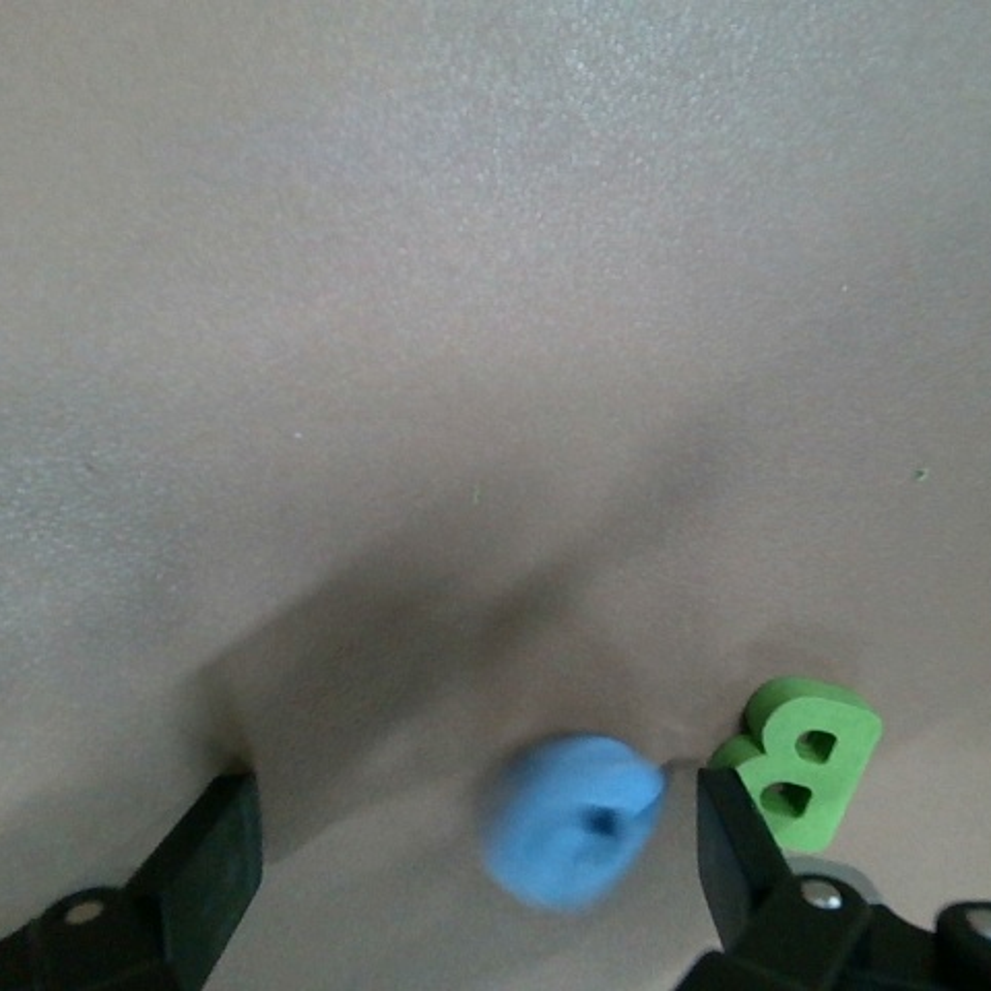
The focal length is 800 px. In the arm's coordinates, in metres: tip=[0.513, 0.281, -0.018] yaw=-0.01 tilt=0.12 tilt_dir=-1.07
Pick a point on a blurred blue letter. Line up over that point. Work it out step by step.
Blurred blue letter: at (574, 820)
Spot straight below the gripper: (478, 789)
Gap right in the picture ≈ 0.018 m
Gap up in the picture ≈ 0.004 m
Picture right, in the arm's axes = (cos(yaw), sin(yaw)) = (cos(-0.01), sin(-0.01)) = (1.000, -0.010)
Picture up, in the arm's axes = (-sin(yaw), cos(yaw)) = (0.010, 1.000)
Move = gap right × picture right + gap up × picture up = 0.018 × (1.000, -0.010) + 0.004 × (0.010, 1.000) = (0.018, 0.004) m
Goal = tip + move = (0.513, 0.281) + (0.018, 0.004) = (0.531, 0.285) m
Length of the move = √(0.018² + 0.004²) = 0.018 m
Lined up already (within 0.02 m)? 0.018 < 0.02, so yes
